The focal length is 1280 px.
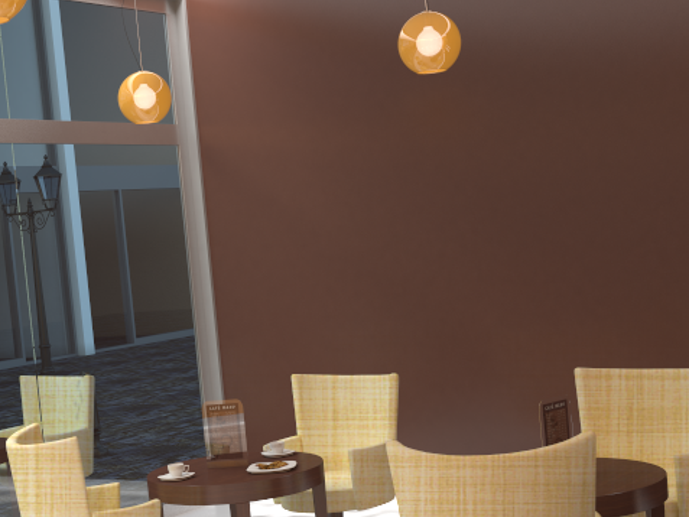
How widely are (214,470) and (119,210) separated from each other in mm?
2590

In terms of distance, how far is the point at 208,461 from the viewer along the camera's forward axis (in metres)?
6.30

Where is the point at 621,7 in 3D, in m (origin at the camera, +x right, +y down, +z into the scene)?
(1.49, -1.34, 7.09)

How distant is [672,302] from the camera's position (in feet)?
23.0

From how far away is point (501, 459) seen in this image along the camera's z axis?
14.0ft

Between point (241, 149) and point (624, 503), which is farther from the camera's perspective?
point (241, 149)

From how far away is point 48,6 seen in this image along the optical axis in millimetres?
7871

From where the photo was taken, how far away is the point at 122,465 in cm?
812

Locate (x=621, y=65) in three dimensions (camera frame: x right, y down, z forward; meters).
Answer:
(1.49, -1.04, 7.11)

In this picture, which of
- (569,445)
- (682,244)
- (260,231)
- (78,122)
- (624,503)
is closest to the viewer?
(569,445)

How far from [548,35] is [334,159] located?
5.39 feet

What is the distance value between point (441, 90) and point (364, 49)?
62 cm

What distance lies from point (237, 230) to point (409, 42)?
9.85 feet

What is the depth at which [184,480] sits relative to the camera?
602cm

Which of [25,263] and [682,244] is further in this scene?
[25,263]

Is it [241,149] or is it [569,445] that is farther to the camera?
[241,149]

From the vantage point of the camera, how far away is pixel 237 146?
28.6 feet

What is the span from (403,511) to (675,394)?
214cm

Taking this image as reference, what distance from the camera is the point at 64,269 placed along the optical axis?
7.81 metres

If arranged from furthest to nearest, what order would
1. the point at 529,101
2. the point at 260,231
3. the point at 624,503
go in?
the point at 260,231, the point at 529,101, the point at 624,503

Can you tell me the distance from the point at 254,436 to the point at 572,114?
3146 millimetres

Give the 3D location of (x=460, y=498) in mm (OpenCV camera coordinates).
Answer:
(390, 814, 4333)

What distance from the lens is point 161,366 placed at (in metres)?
8.51
